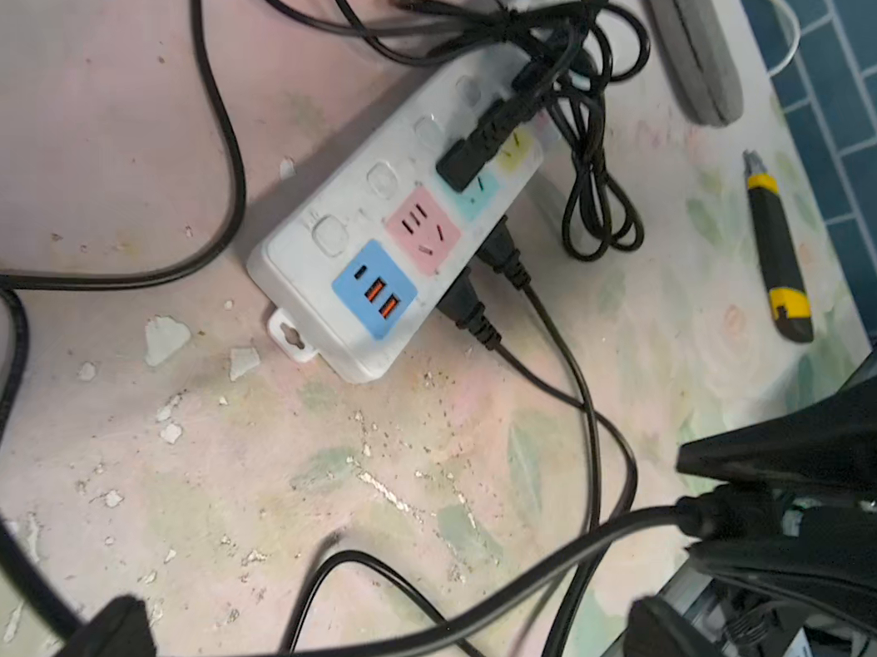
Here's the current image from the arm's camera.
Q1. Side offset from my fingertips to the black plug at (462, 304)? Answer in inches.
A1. The side offset from the fingertips to the black plug at (462, 304) works out to 1.5 in to the right.

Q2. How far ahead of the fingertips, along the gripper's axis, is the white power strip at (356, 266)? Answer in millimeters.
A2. Counting only the direction the gripper points, the white power strip at (356, 266) is ahead of the jaw tips by 169 mm.

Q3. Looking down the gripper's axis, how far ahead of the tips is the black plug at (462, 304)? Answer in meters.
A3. The fingertips would draw even with the black plug at (462, 304) after a forward move of 0.196 m.

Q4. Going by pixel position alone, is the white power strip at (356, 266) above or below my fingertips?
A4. The white power strip at (356, 266) appears above the fingertips in the camera image.

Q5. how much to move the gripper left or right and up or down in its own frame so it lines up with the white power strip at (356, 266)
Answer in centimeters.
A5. The sideways and vertical offset from the gripper's axis to the white power strip at (356, 266) is 1.6 cm to the left and 2.1 cm down.

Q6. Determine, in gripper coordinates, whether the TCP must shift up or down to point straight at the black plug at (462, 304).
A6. In the gripper's own frame, pointing straight at the black plug at (462, 304) requires the gripper to move down.

